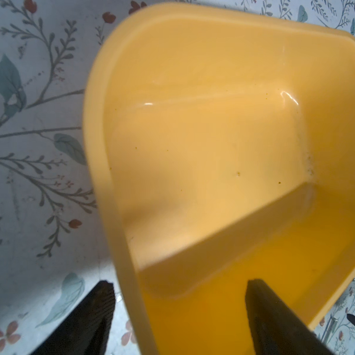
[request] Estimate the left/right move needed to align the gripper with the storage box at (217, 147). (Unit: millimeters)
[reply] right by 32 mm
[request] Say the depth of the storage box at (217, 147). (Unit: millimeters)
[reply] 162 mm
